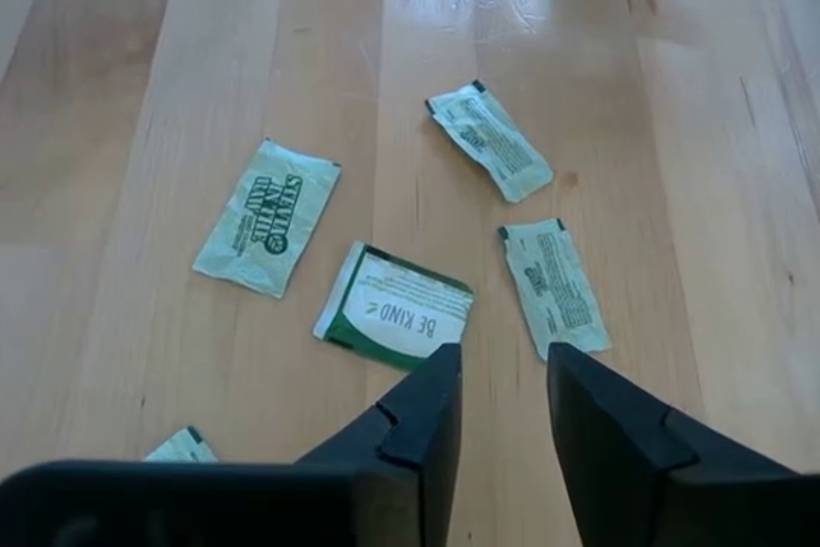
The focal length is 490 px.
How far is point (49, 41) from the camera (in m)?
0.19
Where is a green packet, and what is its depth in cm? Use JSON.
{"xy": [397, 309], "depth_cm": 18.5}
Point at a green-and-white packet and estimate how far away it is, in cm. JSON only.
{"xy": [558, 301], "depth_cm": 20.3}
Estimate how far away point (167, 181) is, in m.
0.18
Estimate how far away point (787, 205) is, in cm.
25.8
